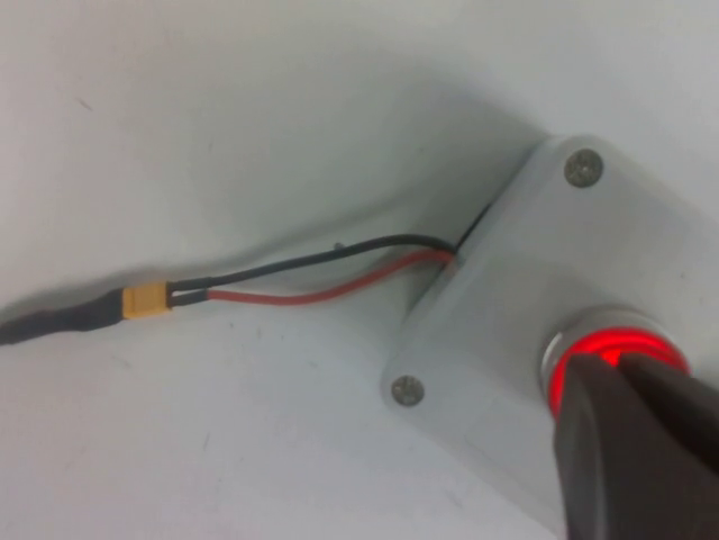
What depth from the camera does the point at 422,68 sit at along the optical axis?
0.205 m

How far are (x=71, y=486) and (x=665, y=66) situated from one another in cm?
24.3

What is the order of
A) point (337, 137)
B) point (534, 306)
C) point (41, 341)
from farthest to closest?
point (41, 341)
point (337, 137)
point (534, 306)

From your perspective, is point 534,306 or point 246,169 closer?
point 534,306

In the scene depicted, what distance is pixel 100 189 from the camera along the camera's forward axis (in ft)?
0.753

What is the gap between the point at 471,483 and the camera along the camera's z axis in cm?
22.5

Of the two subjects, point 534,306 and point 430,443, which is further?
point 430,443

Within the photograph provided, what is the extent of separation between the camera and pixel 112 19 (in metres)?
0.219

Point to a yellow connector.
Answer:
(146, 302)

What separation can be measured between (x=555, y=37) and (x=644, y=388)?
0.450 feet

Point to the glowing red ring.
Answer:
(594,340)

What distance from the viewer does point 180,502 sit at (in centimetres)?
24.5

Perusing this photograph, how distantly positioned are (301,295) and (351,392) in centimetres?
3.6

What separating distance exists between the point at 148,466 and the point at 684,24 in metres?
0.223

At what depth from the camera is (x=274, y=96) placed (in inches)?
8.42

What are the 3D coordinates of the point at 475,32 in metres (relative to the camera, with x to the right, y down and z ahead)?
(0.037, -0.072, 0.201)

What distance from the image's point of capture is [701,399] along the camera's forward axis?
0.285 feet

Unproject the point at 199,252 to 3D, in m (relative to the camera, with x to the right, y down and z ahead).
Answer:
(-0.050, -0.008, 0.227)

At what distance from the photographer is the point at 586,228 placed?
0.457ft

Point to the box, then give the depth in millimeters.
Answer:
(494, 293), 145 millimeters
